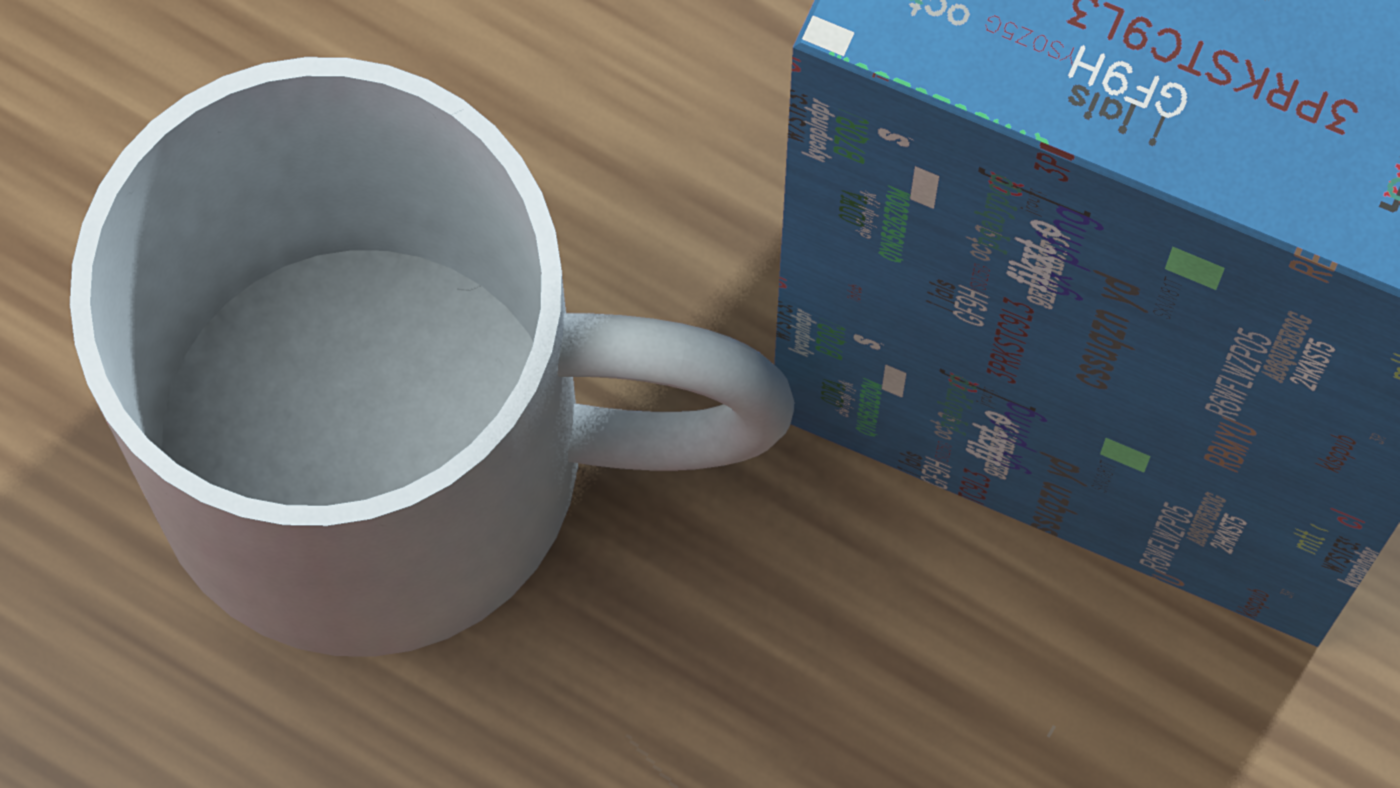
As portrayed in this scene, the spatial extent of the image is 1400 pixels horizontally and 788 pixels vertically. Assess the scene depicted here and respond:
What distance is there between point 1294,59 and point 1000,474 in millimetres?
161

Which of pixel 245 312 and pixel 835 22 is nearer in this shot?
pixel 835 22

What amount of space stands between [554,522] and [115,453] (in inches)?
3.11

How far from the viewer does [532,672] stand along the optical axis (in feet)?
2.332

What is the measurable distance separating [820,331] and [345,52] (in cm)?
12.5

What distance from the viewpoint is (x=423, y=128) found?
0.657 m

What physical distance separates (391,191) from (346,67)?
2.10 inches

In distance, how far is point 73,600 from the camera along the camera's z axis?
714mm

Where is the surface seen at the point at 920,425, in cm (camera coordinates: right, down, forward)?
(3.7, 0.5, 68.9)

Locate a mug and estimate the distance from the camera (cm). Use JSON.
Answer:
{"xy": [366, 356], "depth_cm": 72.2}

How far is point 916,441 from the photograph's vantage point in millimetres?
699

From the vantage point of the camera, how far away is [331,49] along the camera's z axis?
2.436ft

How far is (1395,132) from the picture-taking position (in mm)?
546

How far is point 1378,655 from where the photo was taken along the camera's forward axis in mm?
712

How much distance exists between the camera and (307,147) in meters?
0.675

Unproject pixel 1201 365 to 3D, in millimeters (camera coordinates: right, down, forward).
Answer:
(72, -4, 599)

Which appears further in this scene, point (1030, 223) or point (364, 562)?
point (364, 562)

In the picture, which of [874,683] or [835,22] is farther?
[874,683]
